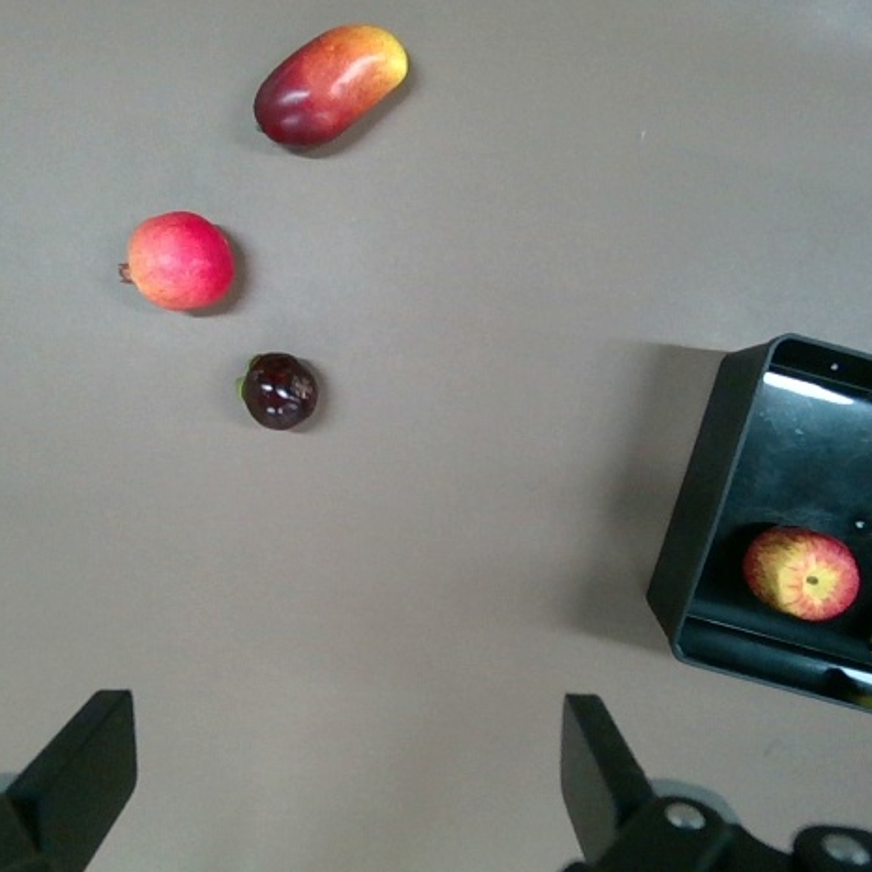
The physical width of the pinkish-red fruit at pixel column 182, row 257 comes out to 77 mm.
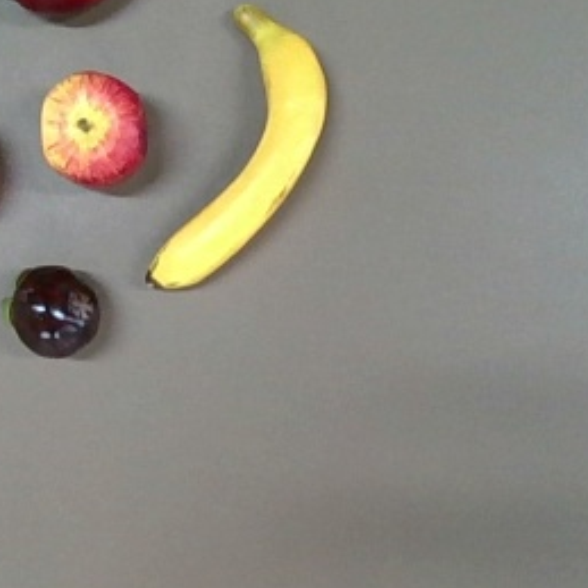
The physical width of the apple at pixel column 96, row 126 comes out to 64 mm.
